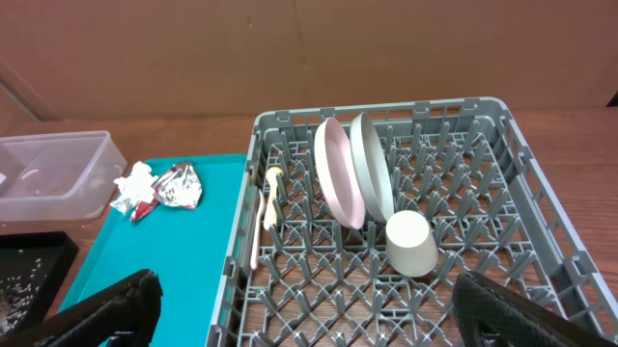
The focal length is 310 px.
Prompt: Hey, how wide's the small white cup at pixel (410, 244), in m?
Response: about 0.066 meters

